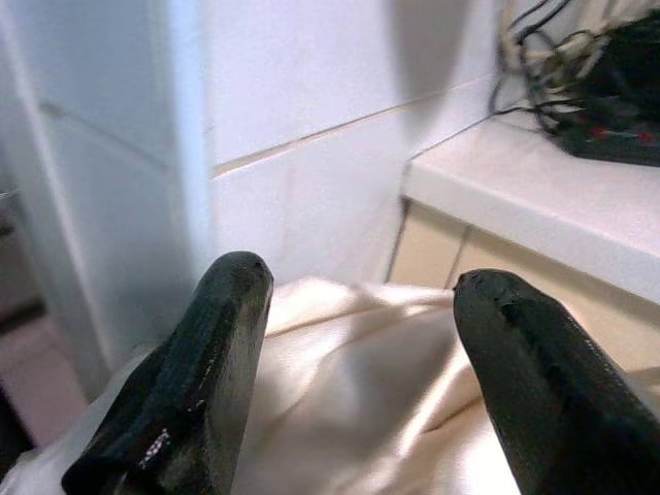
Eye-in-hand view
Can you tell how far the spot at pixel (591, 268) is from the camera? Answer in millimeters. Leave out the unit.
315
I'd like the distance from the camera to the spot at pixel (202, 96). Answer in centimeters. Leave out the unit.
15.6
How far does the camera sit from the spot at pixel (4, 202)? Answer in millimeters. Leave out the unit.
267
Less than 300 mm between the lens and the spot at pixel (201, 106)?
Yep
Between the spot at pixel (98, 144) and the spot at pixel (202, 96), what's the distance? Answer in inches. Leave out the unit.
3.3
